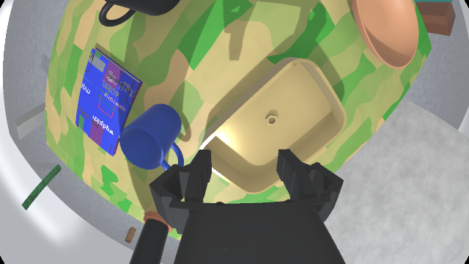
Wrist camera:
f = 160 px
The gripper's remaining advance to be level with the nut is 4.1 inches.
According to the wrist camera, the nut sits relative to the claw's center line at 0.5 inches up.
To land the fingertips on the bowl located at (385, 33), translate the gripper 10.2 inches right, 7.5 inches up and 2.8 inches forward.
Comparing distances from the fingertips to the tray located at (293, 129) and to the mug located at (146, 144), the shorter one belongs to the tray.
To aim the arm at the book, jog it 9.2 inches left and 2.3 inches up.
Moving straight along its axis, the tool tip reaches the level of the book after 3.7 inches.
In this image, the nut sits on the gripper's right.
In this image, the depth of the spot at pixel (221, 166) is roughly 10.5 inches.
